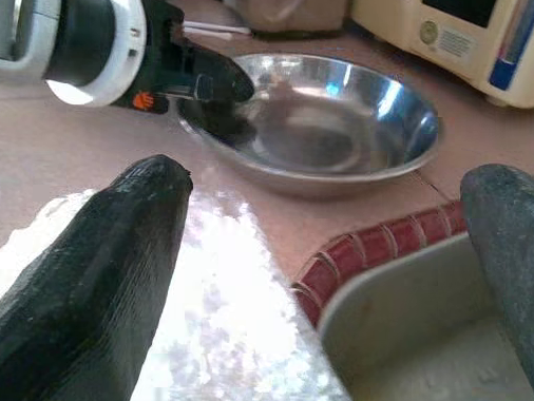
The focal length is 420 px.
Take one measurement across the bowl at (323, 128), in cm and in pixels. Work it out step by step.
Actual size ≈ 16.0 cm
Edge pixels: (178, 106), (436, 145)
Apparent size = √((436 − 178)² + (145 − 106)²) = 261 px
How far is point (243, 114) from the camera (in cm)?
29.8
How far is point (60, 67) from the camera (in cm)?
19.2
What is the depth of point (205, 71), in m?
0.250
